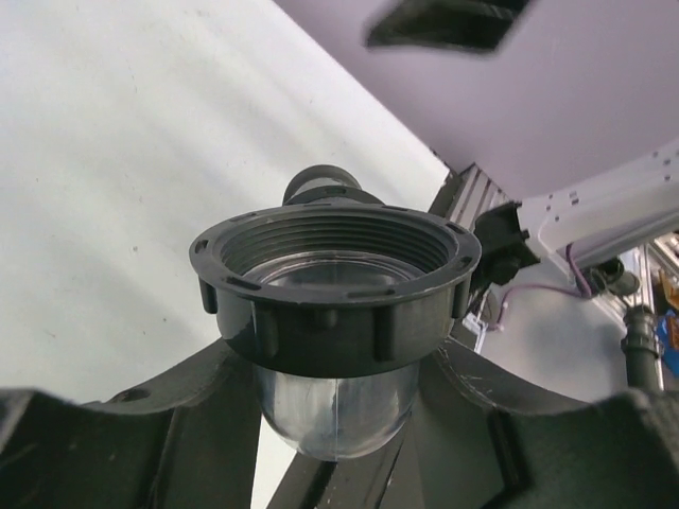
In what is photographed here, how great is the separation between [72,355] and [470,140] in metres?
0.709

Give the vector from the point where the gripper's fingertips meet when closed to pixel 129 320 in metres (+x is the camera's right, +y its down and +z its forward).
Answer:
(-0.187, 0.039, 0.222)

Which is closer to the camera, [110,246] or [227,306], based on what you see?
[227,306]

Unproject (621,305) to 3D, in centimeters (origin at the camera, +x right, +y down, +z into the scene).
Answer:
(57.9, 10.2, 86.2)

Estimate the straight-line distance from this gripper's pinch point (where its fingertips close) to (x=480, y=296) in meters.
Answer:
0.488

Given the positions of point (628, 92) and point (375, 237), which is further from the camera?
point (628, 92)

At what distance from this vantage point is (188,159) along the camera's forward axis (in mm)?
480

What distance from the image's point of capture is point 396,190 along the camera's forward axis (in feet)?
2.167

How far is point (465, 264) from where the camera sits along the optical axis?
0.321 ft

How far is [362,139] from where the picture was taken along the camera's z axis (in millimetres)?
673

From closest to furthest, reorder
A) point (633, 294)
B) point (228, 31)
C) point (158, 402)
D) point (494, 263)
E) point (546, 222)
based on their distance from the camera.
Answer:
point (158, 402)
point (546, 222)
point (494, 263)
point (228, 31)
point (633, 294)

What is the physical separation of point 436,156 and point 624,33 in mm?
323

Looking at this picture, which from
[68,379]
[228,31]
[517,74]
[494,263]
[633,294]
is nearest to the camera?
[68,379]

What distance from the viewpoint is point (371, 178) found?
64.0cm

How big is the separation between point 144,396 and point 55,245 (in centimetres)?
36.4

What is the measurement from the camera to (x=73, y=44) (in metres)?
0.469

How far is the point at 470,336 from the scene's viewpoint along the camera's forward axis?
1.924 feet

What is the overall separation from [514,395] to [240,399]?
0.057 m

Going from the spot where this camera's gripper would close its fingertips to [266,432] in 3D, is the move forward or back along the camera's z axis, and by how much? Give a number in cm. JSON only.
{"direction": "forward", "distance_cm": 24.1}

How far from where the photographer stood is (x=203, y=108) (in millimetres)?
525

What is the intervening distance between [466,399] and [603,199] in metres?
0.467

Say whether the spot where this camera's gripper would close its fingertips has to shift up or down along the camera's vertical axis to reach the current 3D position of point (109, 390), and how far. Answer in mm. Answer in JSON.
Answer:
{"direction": "down", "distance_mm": 92}

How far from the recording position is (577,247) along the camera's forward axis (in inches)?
32.50

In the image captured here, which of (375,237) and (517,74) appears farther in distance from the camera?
(517,74)

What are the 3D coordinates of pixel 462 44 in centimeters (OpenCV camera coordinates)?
(6.0, -10.7, 20.9)

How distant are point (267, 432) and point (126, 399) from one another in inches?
13.56

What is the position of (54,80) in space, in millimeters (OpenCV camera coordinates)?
(-301, -185, 436)
